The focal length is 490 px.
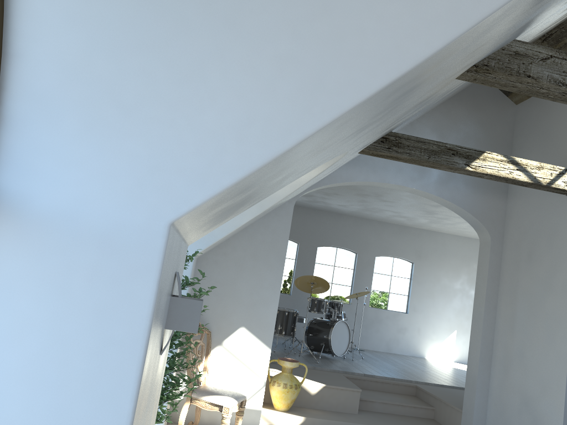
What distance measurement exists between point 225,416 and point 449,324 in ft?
26.3

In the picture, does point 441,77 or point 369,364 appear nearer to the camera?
point 441,77

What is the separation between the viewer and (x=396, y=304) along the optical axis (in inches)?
449

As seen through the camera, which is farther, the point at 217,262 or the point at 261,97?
the point at 217,262

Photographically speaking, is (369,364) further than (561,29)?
Yes

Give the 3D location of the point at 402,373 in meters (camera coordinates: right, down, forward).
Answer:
(1.99, 2.71, 8.25)

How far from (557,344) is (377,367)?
154 inches

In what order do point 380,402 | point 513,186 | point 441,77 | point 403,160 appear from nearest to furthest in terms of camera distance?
1. point 441,77
2. point 403,160
3. point 513,186
4. point 380,402

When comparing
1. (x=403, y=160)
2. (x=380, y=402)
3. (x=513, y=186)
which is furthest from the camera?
(x=380, y=402)

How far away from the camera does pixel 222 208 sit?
1820 mm

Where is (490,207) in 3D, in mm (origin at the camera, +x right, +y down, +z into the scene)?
(2659, -60, 6297)

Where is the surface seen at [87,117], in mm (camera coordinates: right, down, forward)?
(-530, -256, 1326)

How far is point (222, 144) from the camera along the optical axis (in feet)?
4.51

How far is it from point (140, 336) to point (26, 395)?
12.2 inches

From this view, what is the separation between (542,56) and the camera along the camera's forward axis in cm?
292

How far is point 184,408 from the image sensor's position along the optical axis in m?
4.97

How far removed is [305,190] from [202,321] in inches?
76.9

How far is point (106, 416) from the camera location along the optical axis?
1273 mm

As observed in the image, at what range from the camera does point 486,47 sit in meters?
2.22

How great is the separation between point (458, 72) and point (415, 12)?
4.91 feet

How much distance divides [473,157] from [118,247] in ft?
14.4

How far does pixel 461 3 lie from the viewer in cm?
128

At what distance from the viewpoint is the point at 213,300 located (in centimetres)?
562
